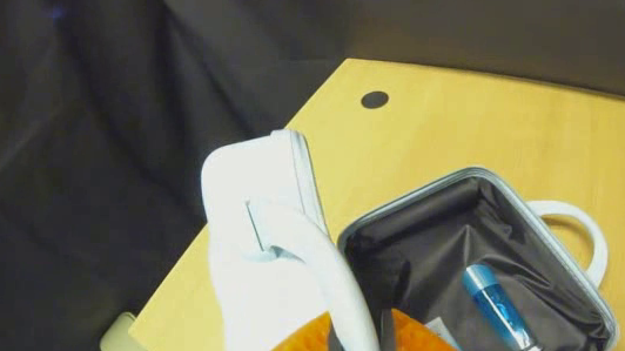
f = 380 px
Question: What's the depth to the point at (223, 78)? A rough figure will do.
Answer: 97 cm

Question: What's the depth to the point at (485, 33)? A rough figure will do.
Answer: 54 cm

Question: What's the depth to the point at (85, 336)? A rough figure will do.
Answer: 85 cm

